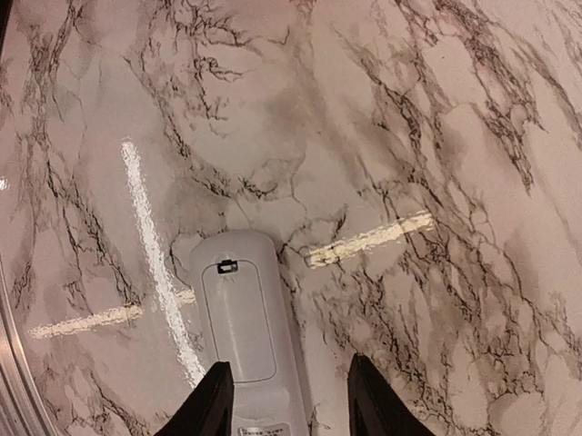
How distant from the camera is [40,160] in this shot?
180 mm

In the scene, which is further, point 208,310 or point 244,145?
point 244,145

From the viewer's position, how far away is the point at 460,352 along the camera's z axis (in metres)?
0.158

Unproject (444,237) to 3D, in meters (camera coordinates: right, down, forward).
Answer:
(0.093, 0.013, 0.166)

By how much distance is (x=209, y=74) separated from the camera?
0.596ft

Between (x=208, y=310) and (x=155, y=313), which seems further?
(x=155, y=313)

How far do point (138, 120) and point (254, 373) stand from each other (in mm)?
164

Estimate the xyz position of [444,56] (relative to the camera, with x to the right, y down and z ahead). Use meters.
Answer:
(0.112, -0.111, 0.179)

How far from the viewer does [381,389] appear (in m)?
0.065

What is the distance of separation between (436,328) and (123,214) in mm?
198

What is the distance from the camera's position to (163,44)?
0.611 ft

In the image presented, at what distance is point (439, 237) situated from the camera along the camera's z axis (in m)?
0.166

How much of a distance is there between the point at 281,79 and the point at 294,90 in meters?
0.011

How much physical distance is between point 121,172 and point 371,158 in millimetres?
151

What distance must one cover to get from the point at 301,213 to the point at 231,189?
0.135ft

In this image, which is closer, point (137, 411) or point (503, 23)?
point (137, 411)

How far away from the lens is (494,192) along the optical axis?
16.8 centimetres

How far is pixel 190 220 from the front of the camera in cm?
17.1

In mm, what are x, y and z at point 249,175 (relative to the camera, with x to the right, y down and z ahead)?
(-19, -22, 173)

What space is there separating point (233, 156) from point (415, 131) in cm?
10.9

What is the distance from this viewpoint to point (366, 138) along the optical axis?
174 mm
